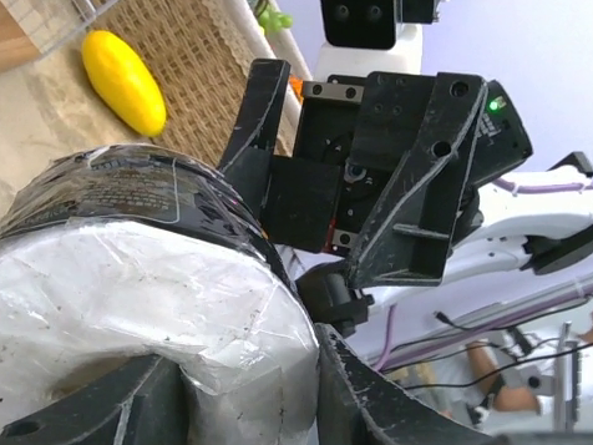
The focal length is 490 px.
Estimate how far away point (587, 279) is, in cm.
78.2
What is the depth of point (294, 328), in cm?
12.1
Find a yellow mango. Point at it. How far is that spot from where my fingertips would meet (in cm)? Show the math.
Where the fingertips would meet: pixel (253, 328), depth ≈ 14.8 cm
Yellow mango: pixel (118, 75), depth ≈ 49.9 cm
Forward = object depth - fingertip depth = 49.9 - 14.8 = 35.1 cm
Right of the fingertips ≈ -15.9 cm
Down from the fingertips ≈ -20.3 cm
Distance = √(forward² + right² + down²) = √(35.1² + (-15.9)² + (-20.3)²) = 43.6 cm
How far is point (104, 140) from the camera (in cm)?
49.9
